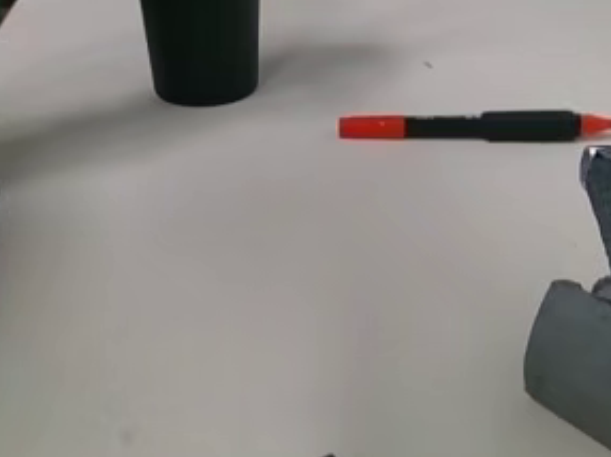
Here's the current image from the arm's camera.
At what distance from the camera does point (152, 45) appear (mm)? The depth is 448 mm.
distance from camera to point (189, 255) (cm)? Approximately 32.3 cm.
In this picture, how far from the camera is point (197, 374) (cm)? Looks like 26.4 cm.
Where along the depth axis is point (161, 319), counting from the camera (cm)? I'd say 28.8 cm.
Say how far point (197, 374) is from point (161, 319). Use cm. Around 3.2 cm.
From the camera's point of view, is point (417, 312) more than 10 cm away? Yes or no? Yes.
